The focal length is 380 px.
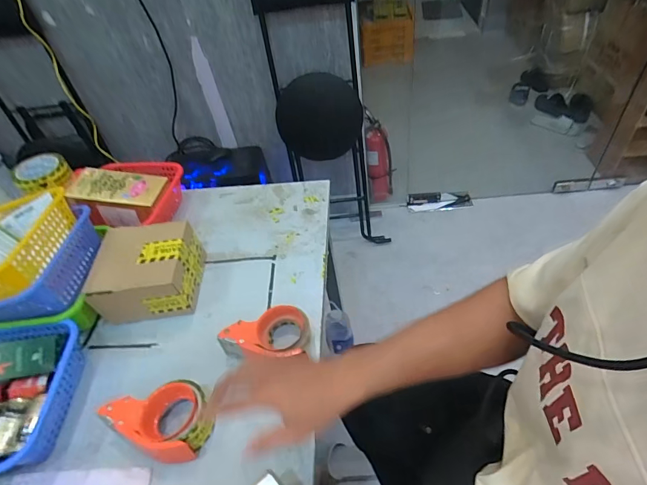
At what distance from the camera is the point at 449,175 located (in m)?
2.163

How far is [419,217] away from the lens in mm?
1856

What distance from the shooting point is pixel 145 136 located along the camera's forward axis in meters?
1.569

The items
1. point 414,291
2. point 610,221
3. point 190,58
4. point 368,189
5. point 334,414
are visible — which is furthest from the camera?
point 368,189

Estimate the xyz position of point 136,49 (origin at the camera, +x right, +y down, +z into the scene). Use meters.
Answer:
(-0.617, -0.644, 1.313)

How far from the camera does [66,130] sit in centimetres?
153.8

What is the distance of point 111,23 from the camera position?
1258 mm

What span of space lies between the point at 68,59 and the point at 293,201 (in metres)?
1.008

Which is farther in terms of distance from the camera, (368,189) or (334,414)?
(368,189)

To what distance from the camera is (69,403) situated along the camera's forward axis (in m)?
0.609

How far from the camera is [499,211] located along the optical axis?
1.820 m

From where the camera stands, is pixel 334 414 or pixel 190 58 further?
pixel 190 58

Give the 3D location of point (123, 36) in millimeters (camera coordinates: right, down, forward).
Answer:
(-645, -671, 1287)

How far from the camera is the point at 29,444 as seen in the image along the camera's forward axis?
0.552 metres

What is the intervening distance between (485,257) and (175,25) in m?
1.518

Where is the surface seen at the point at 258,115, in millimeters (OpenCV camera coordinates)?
(-240, -479, 1463)

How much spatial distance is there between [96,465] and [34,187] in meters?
0.580

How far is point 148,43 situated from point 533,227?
5.741 feet

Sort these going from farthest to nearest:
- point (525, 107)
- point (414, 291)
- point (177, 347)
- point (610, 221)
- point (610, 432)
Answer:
1. point (525, 107)
2. point (414, 291)
3. point (177, 347)
4. point (610, 221)
5. point (610, 432)

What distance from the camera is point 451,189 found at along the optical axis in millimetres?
2121

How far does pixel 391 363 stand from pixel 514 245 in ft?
5.173

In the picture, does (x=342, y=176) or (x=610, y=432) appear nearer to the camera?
(x=610, y=432)

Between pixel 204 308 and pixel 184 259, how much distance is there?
100 mm
